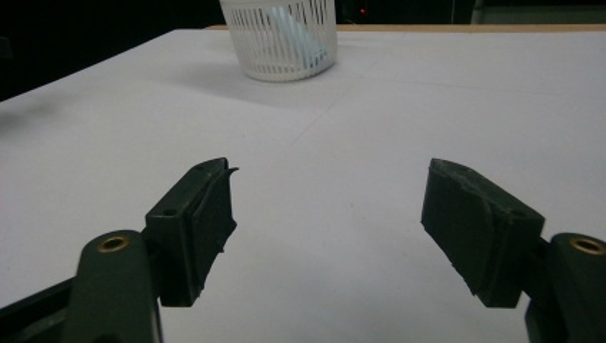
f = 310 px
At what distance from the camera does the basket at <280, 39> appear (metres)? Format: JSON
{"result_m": 0.317}

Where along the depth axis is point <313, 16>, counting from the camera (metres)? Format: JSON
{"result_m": 0.313}

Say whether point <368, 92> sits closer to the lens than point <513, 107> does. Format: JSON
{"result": false}

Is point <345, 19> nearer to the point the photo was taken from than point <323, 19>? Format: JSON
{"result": false}

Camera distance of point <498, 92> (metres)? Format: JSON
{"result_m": 0.262}

